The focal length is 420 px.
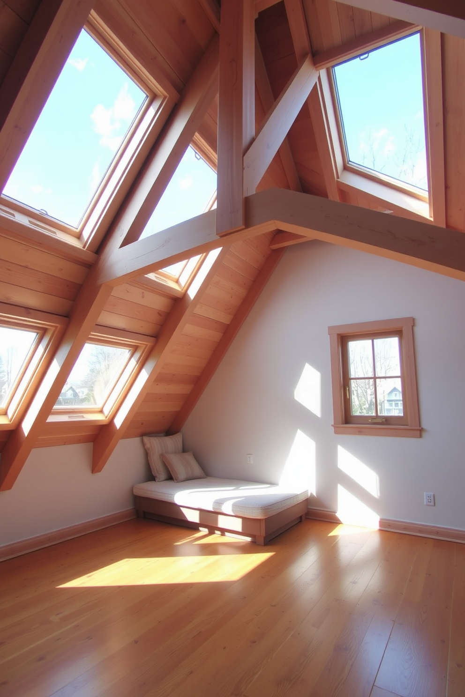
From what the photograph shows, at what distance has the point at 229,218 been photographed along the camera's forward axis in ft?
7.48

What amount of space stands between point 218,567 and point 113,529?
4.79 ft

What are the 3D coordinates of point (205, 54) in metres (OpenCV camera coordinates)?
(-0.19, -1.99, 2.81)

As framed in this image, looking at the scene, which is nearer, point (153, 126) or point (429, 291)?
point (153, 126)

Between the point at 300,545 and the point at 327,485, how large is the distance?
31.9 inches

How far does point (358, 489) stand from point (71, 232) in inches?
132

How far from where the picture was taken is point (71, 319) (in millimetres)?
3064

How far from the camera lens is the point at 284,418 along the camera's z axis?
445cm

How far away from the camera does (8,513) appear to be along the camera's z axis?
334 centimetres

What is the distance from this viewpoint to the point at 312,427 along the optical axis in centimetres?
426

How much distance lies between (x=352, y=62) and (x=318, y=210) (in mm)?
1495

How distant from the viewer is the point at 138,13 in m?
2.30

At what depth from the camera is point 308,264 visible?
4473 millimetres

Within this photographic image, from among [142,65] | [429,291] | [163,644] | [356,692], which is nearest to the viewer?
[356,692]

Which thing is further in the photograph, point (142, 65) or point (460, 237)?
point (142, 65)

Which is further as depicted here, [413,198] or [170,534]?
[170,534]

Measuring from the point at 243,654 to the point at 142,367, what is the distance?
2.56m

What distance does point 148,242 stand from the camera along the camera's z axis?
266 cm

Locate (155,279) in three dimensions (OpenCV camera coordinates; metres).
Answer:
(-0.63, -0.56, 3.39)

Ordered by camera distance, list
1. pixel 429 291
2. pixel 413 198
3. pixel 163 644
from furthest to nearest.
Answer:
pixel 429 291
pixel 413 198
pixel 163 644

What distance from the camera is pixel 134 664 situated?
1.93 m

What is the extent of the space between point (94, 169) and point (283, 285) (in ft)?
8.04

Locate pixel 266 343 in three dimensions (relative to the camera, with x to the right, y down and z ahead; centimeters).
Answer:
(38, -6, 465)
